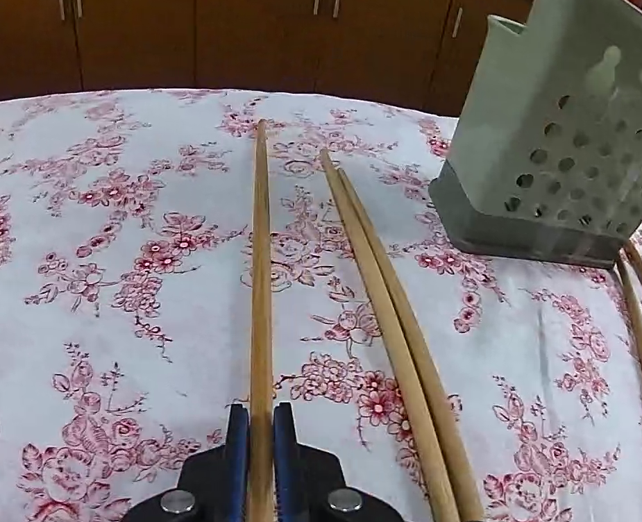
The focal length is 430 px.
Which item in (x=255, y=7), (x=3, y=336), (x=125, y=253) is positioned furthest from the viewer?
(x=255, y=7)

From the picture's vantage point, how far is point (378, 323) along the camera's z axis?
16.5cm

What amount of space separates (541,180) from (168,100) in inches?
9.02

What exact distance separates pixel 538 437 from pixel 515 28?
6.86 inches

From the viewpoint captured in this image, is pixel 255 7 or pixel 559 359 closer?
pixel 559 359

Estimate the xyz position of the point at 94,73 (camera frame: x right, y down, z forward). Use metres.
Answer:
(-0.711, -0.639, 1.166)

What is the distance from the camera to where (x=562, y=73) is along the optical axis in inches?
5.44

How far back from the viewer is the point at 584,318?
7.61 inches

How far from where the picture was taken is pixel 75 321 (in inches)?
5.48

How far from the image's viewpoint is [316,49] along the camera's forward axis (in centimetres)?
123.2

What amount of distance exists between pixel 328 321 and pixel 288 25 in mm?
1252

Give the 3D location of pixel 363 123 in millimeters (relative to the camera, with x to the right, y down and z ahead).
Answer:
(29, -90, 272)

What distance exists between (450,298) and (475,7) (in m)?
1.355

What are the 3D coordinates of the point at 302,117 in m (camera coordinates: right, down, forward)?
(-0.010, -0.094, 0.269)

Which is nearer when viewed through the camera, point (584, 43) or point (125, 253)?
point (584, 43)

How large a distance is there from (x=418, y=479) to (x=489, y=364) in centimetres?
6.0

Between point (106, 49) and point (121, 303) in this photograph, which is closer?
point (121, 303)

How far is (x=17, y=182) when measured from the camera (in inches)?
7.45

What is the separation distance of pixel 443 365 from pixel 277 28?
1.269 m

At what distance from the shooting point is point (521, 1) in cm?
111.6

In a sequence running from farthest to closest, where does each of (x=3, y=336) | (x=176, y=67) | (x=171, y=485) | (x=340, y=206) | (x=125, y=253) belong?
(x=176, y=67) > (x=340, y=206) > (x=125, y=253) > (x=3, y=336) > (x=171, y=485)

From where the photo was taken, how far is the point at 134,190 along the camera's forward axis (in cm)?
19.5

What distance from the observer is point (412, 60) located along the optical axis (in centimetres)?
127.8
